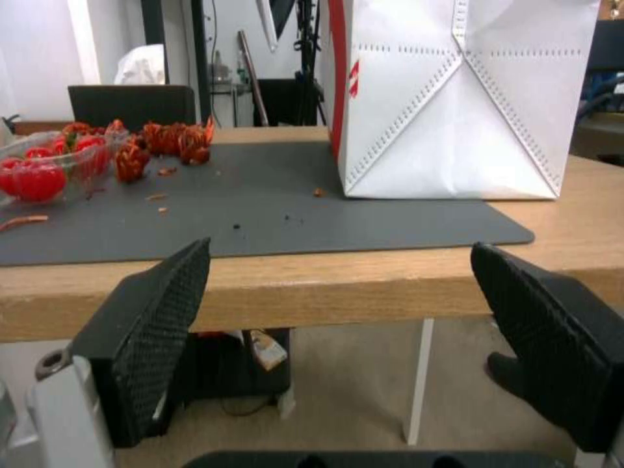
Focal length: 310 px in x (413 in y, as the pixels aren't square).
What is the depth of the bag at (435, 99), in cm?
26.5
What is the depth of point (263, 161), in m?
0.43
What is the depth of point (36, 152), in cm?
34.2
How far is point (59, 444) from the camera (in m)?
0.06
